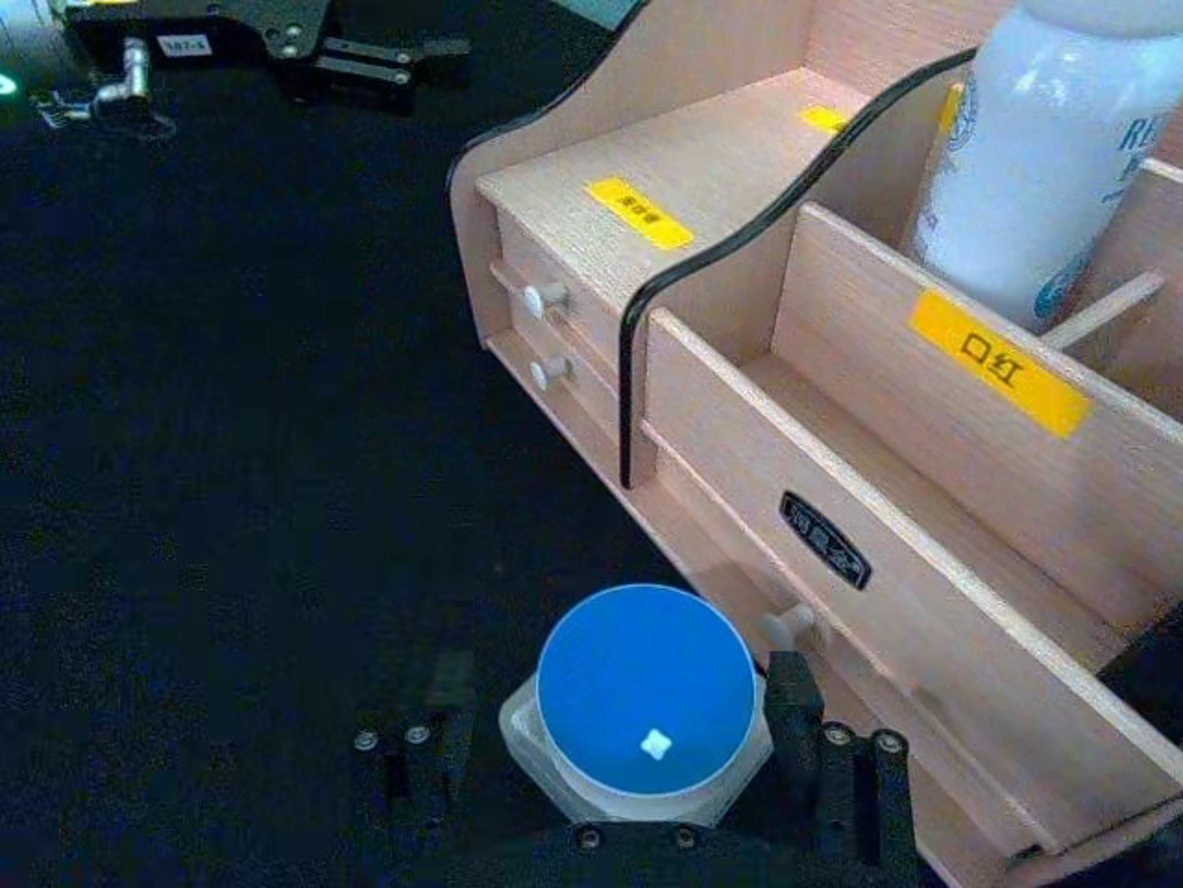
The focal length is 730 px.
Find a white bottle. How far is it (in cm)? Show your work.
Location: (1074, 87)
Edges: (967, 84), (1131, 180)
Size in pixels = sqrt((1131 - 967)**2 + (180 - 84)**2) = 190 px
Actual size ~ 4.4 cm
Distance = focal length * actual size / size in pixels = 730 * 4.4 / 190 = 16.9 cm
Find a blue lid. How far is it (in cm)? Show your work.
Location: (647, 676)
Edges: (646, 585), (646, 794)
Size in pixels = 794 - 585 = 209 px
Actual size ~ 5.1 cm
Distance = focal length * actual size / size in pixels = 730 * 5.1 / 209 = 17.8 cm
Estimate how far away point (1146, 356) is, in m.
0.211
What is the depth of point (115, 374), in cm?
33.0
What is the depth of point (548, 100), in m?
0.509
